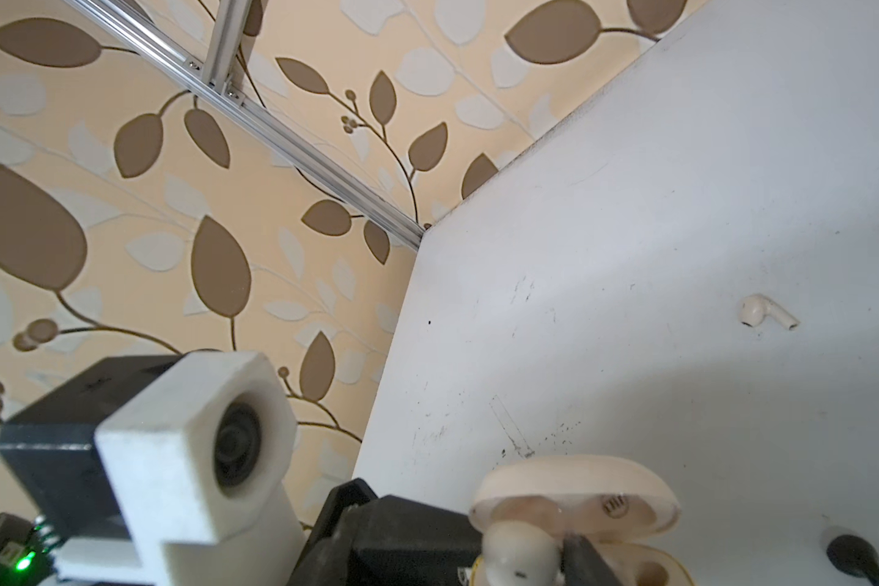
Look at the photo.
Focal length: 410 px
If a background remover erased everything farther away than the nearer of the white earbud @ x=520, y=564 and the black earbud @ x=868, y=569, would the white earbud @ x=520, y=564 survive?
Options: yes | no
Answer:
yes
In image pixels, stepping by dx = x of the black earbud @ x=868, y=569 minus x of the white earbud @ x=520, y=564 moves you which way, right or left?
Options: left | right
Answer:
right
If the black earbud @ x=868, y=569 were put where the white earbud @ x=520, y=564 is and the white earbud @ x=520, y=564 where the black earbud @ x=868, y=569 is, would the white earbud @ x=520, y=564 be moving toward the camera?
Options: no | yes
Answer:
no
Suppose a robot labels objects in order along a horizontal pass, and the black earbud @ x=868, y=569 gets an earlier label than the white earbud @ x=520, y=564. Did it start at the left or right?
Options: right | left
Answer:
right
